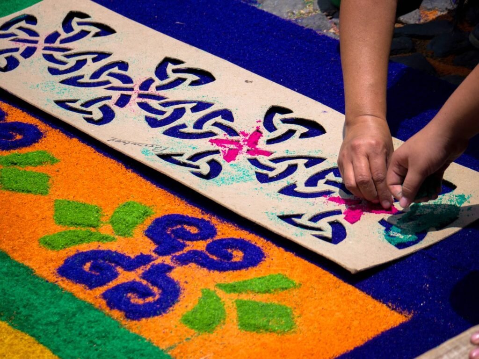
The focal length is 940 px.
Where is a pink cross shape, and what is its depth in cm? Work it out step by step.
Location: (241, 146)
Edge pixels: (212, 144), (273, 152)
Size in the image = sqrt((273 - 212)^2 + (152 - 144)^2) = 62 px
Actual size: about 10.5 cm
Distance = focal length * actual size / size in the image = 940 * 10.5 / 62 = 159.2 cm
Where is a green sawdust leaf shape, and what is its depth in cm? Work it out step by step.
Location: (260, 284)
Edge pixels: (217, 287), (295, 282)
Size in the image = sqrt((295 - 217)^2 + (287 - 282)^2) = 78 px
Actual size: about 11.4 cm
Distance = focal length * actual size / size in the image = 940 * 11.4 / 78 = 137.4 cm
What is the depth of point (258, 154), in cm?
158.6
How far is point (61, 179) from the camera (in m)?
1.54
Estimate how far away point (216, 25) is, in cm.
203.8
